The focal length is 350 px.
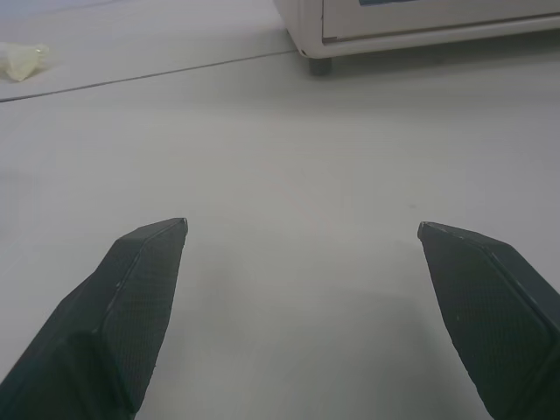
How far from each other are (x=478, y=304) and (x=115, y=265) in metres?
0.074

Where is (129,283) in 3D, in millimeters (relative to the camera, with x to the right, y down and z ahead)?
(-28, 14, 65)

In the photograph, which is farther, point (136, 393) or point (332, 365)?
point (332, 365)

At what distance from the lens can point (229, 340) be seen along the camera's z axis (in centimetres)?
10.3

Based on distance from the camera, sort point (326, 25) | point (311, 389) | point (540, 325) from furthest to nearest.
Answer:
1. point (326, 25)
2. point (311, 389)
3. point (540, 325)

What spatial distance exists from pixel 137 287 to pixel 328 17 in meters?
0.177

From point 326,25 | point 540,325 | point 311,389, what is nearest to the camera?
point 540,325

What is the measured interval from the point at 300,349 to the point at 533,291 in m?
0.062

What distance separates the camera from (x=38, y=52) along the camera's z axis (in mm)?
279

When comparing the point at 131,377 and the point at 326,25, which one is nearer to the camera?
the point at 131,377

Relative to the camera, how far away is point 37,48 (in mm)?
300

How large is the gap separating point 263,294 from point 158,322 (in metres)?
0.043

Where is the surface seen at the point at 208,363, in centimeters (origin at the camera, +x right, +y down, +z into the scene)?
(-2.0, 4.4, 9.8)

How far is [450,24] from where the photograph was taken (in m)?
0.198

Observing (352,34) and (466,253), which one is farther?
(352,34)

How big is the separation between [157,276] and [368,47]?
18.3cm

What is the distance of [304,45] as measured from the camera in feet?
0.650

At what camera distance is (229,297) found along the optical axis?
11.3cm

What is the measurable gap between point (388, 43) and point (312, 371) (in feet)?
0.606

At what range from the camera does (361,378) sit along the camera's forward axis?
9.2 cm

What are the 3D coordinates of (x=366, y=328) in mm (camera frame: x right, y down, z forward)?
(25, 35, 101)

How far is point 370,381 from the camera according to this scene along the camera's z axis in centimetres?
9.1

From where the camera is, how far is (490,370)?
0.218 ft
